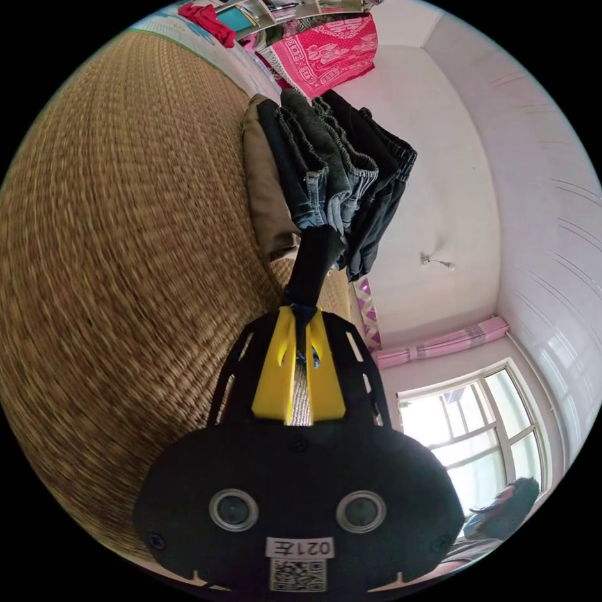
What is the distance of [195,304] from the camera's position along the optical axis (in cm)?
18.2

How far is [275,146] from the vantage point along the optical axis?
31.9 centimetres

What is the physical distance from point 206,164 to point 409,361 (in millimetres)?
3708

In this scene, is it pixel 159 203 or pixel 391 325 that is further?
pixel 391 325

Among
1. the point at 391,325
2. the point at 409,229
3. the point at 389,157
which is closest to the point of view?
the point at 389,157

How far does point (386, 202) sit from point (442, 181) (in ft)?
8.46

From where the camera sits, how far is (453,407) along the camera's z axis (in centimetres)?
197.1

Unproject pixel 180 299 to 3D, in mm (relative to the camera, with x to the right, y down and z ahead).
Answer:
(-126, -3, 165)

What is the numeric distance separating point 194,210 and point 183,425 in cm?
25.5

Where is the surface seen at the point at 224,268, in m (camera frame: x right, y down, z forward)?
(-0.110, -0.047, 0.242)

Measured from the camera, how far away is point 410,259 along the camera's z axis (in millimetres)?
2447

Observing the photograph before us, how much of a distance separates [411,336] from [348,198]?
3516 millimetres

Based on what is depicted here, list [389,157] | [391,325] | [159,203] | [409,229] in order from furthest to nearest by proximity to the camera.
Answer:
[391,325]
[409,229]
[389,157]
[159,203]

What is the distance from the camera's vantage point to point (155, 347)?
0.12m

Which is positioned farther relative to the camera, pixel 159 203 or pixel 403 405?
pixel 403 405

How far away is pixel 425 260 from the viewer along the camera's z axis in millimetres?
2371

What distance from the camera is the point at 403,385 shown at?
2.61 meters

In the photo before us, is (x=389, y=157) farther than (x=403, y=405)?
No

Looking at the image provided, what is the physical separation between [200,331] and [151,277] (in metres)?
0.08

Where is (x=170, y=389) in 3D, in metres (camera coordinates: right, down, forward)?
(-0.118, 0.078, 0.125)

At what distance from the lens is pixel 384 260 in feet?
8.48

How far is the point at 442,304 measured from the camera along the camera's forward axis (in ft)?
8.59

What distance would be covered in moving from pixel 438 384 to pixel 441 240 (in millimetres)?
2354
